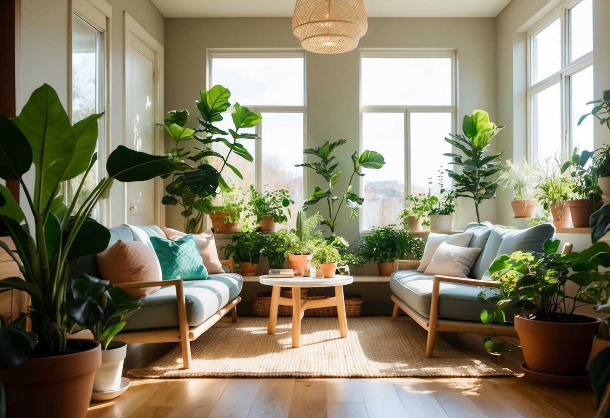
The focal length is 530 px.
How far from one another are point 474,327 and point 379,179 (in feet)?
9.33

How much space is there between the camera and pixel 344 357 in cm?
356

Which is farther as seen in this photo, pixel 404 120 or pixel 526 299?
pixel 404 120

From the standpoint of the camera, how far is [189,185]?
5.02m

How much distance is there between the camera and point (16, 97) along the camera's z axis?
306 cm

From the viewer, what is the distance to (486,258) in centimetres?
404

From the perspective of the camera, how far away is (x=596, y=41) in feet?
12.5

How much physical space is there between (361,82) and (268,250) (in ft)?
7.34

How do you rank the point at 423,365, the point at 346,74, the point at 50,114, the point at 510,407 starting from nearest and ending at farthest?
the point at 50,114
the point at 510,407
the point at 423,365
the point at 346,74

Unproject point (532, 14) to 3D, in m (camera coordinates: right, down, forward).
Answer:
(2.14, -1.83, 5.00)

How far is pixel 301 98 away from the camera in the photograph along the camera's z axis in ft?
19.7

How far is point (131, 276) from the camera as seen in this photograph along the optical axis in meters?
3.31

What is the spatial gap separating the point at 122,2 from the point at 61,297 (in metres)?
3.48

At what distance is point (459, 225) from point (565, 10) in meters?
2.33

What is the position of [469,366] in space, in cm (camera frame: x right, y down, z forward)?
(102, 98, 329)

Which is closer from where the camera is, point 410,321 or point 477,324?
point 477,324

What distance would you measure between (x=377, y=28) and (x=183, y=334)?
13.6 feet

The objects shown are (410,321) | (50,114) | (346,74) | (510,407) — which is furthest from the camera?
(346,74)

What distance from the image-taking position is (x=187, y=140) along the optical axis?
5.86m

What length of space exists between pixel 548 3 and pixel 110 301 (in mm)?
4399

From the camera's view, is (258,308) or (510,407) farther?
(258,308)

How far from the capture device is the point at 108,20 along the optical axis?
14.8 feet

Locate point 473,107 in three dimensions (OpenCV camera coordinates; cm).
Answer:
(187, -113, 588)
